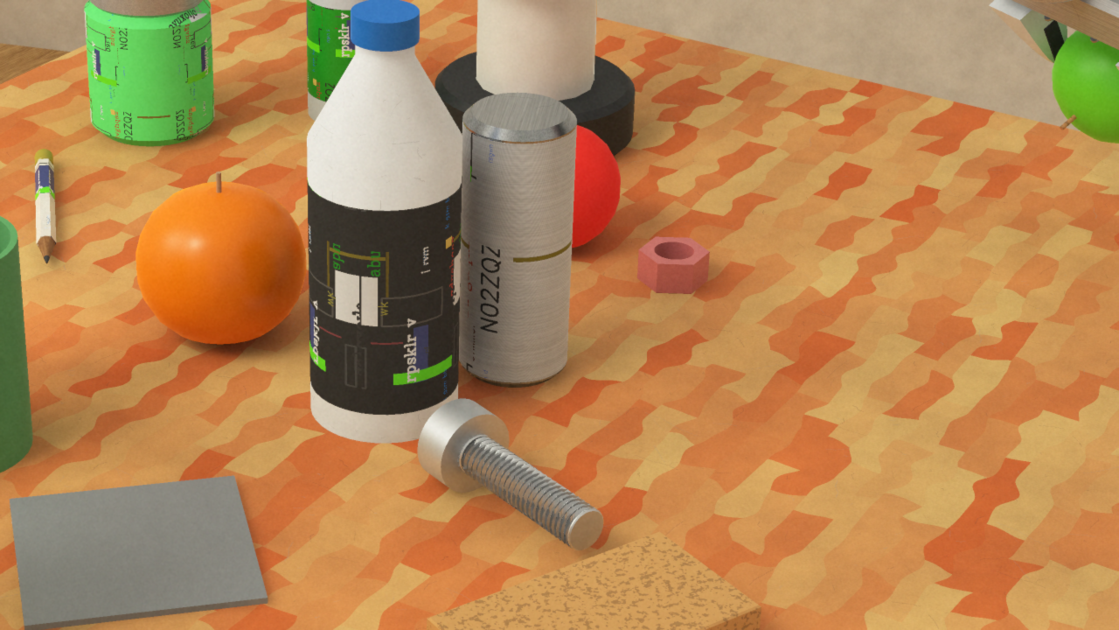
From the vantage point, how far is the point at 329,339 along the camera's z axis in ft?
3.649

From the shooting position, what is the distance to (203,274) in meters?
1.160

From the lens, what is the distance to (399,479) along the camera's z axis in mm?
1100

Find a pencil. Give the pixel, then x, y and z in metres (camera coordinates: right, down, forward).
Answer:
[45, 203], at (-0.277, -0.060, 1.320)

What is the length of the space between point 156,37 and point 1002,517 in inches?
22.39

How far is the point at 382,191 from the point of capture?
106.8 cm

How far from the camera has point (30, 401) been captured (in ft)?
3.643

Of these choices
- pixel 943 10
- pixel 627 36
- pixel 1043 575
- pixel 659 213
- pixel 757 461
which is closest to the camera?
pixel 1043 575

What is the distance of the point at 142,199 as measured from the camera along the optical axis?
1.351m

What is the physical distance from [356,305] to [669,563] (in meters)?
0.193

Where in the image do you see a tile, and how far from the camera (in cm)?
(134, 553), 103.4 cm

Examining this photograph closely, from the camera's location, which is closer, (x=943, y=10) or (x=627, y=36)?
(x=627, y=36)

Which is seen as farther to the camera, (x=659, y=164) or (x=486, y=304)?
(x=659, y=164)

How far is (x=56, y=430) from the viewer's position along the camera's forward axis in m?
1.127

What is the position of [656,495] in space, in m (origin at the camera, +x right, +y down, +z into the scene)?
(0.044, 0.081, 1.095)

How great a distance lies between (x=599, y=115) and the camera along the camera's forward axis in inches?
54.95

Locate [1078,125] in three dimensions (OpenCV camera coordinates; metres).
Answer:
(0.275, -0.100, 1.301)

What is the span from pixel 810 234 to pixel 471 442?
1.089 ft

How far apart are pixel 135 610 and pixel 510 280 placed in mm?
251
